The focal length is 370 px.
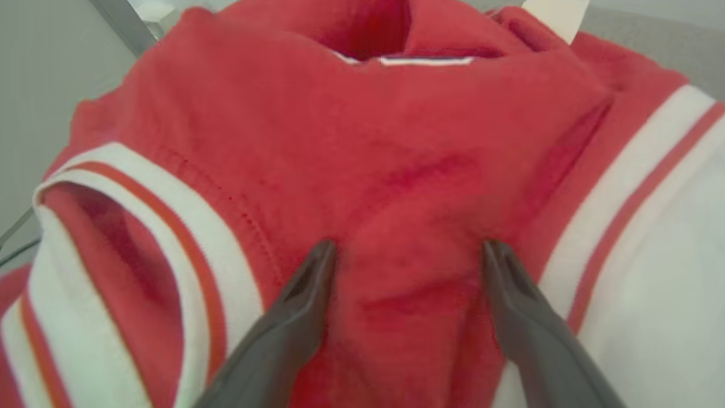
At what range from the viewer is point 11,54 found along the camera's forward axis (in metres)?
0.57

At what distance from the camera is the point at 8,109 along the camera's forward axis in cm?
58.0

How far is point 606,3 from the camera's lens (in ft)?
1.05

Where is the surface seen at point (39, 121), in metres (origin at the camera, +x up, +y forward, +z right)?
(0.127, 0.618, -0.501)

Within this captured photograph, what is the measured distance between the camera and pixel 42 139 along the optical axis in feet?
2.05

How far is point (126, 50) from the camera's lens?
70.2cm

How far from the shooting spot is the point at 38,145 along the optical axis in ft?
2.04

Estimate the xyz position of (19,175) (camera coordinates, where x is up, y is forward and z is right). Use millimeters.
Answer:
(44, 611, -531)

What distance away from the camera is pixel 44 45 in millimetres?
602

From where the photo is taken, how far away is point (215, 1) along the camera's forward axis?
0.58 metres

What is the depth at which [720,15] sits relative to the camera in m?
0.28
